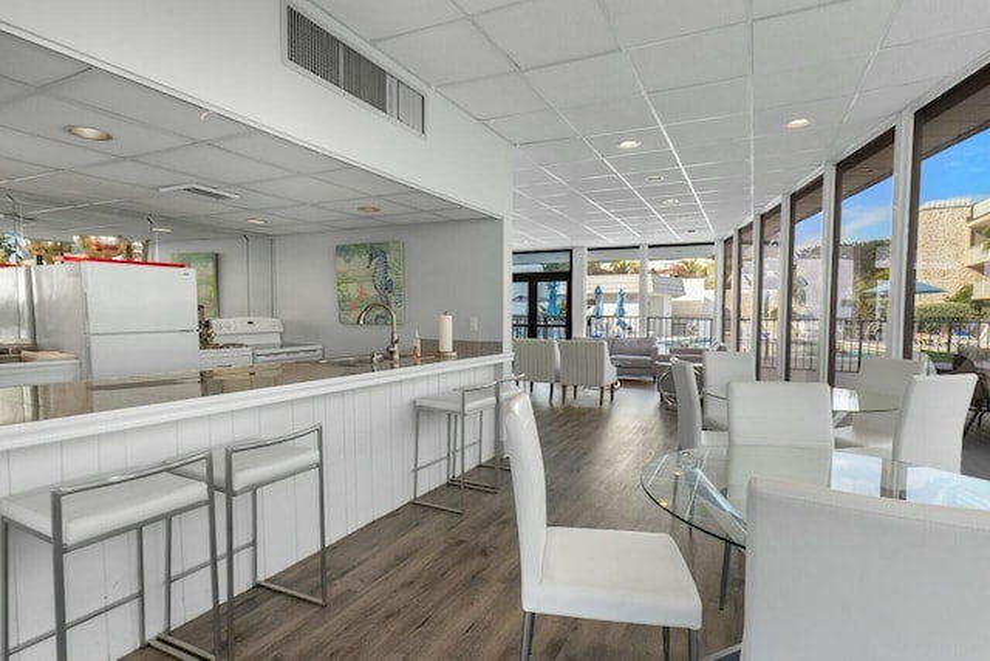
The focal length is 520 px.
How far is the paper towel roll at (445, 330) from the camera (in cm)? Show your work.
Opposite edges: (445, 312), (445, 353)
True size ≈ 31.3 cm
Apparent size = 353 − 312 = 41 px
Depth = focal length × true size ÷ apparent size = 520 × 31.3 ÷ 41 = 397.0 cm
